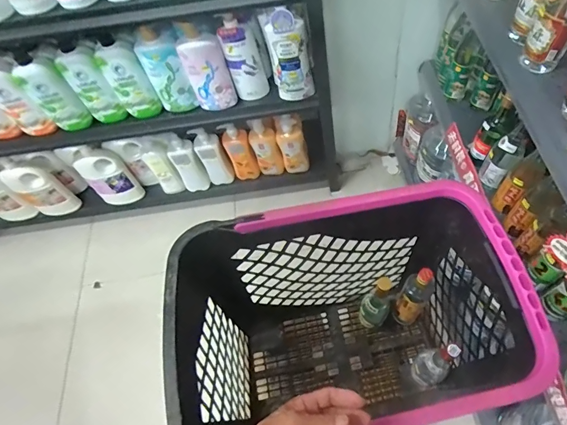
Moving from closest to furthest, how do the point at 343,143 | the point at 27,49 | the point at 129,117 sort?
the point at 27,49
the point at 129,117
the point at 343,143

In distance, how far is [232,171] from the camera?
1.483 m

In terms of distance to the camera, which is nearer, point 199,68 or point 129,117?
point 199,68

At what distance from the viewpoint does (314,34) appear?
100.3 cm

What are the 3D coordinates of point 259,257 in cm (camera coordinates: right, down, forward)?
(-4.2, 8.8, 75.6)

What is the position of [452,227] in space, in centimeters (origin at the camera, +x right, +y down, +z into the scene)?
(33.6, 2.8, 71.1)

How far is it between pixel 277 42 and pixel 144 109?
1.489 feet

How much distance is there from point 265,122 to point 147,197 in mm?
605

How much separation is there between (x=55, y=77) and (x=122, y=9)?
254mm

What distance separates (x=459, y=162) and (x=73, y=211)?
142.4cm

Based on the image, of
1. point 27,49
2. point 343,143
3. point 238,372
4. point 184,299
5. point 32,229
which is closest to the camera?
point 184,299

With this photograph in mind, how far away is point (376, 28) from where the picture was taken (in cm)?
113.0

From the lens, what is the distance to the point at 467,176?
37.03 inches

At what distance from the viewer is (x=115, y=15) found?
95.3cm

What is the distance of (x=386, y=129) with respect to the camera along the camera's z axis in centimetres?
146.5

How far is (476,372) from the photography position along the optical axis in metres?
0.689

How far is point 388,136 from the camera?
1492mm

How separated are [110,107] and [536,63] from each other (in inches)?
43.72

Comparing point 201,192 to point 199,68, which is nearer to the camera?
point 199,68

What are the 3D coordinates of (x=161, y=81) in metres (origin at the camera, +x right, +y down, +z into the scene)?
(-0.327, -0.360, 1.119)

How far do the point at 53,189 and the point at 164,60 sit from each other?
70.7 cm

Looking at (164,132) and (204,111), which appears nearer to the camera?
(204,111)

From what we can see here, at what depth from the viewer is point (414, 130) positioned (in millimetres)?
1263
